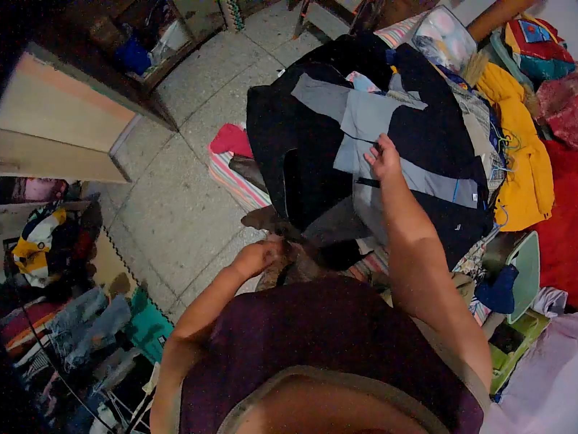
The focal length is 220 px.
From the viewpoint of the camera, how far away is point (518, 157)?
44.6 centimetres

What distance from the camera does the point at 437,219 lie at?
0.555m

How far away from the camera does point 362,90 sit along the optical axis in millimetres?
605

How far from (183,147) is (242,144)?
0.884 m

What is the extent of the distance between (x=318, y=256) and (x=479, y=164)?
0.637m

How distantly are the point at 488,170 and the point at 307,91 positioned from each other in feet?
2.027

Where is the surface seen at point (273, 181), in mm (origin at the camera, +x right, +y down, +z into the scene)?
(-50, -113, 711)

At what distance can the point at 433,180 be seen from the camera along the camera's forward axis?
0.541m

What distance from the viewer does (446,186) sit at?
1.711 feet

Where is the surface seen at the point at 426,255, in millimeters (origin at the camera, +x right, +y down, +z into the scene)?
(219, 62, 304)

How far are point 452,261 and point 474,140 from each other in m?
0.391

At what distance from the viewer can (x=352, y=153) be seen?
0.636 m

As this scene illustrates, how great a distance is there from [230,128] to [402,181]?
58.4cm

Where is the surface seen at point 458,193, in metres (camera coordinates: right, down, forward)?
(0.483, -0.071, 0.502)

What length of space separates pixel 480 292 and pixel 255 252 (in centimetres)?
103.2

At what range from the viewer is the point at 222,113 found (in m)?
1.282

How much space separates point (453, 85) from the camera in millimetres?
466

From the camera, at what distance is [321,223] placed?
73.2 centimetres

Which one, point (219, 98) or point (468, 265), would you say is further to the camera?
point (219, 98)
